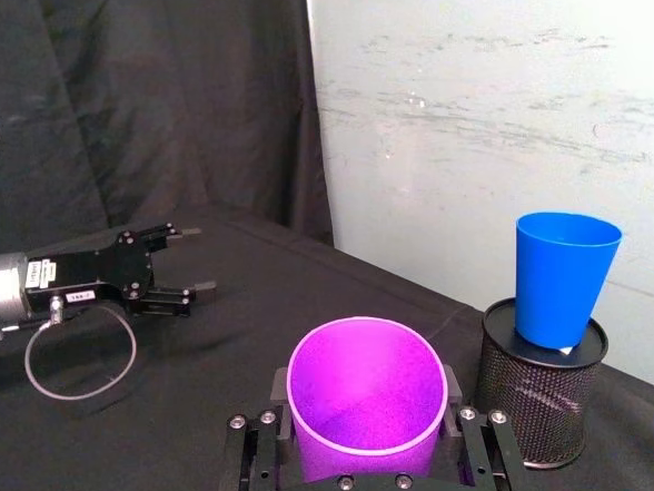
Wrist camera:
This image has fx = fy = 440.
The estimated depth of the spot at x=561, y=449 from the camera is 12.5 inches.
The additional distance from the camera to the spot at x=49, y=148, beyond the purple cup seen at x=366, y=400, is 20.5 inches.
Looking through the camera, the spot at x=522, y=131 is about 26.6 inches away.
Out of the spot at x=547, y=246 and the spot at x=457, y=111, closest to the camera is the spot at x=547, y=246.
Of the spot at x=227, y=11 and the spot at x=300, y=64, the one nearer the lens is the spot at x=227, y=11.
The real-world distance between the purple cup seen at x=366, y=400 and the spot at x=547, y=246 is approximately 6.4 inches.
